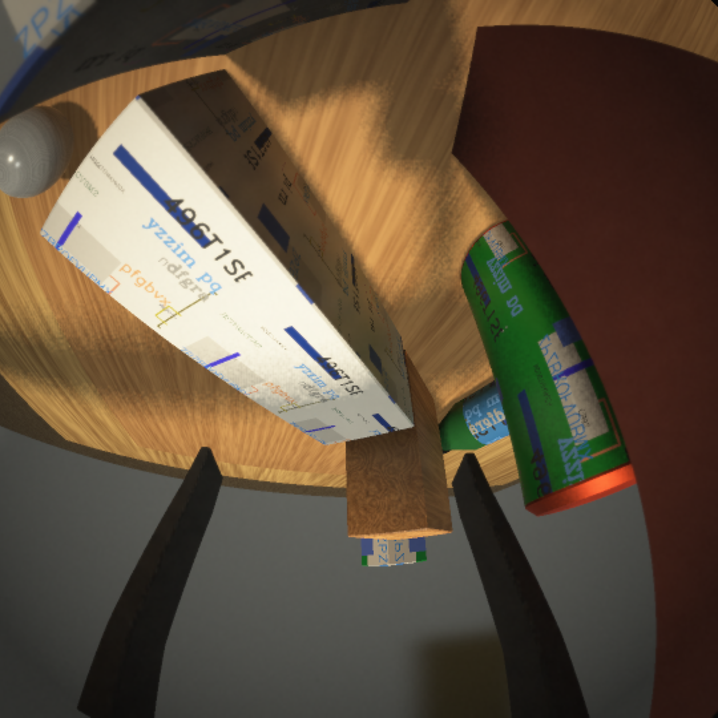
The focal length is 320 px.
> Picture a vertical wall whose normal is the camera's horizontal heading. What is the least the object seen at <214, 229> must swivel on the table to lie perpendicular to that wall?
23 degrees
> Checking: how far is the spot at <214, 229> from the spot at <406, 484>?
0.152 m
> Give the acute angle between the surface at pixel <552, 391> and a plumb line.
0 degrees
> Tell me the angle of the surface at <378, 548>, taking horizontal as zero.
90 degrees
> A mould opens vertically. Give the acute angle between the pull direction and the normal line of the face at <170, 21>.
90 degrees
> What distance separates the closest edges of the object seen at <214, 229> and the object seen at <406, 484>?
0.014 m
